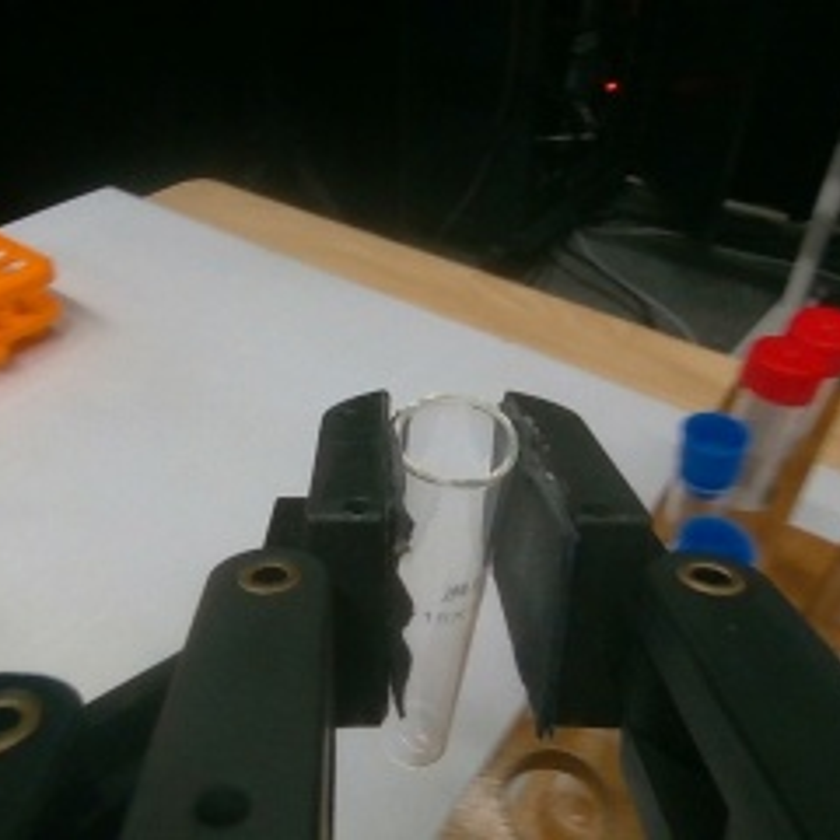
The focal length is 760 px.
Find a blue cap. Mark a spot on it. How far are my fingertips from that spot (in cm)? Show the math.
Where the fingertips would meet: at (429, 463), depth ≈ 11.2 cm
Blue cap: at (712, 432), depth ≈ 19.2 cm
Forward = object depth - fingertip depth = 19.2 - 11.2 = 8.0 cm
Right of the fingertips ≈ 7.8 cm
Down from the fingertips ≈ -0.3 cm
Distance = √(forward² + right² + down²) = √(8.0² + 7.8² + (-0.3)²) = 11.2 cm
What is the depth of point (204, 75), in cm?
150.4
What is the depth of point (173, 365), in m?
0.440
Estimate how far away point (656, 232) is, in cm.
196.7
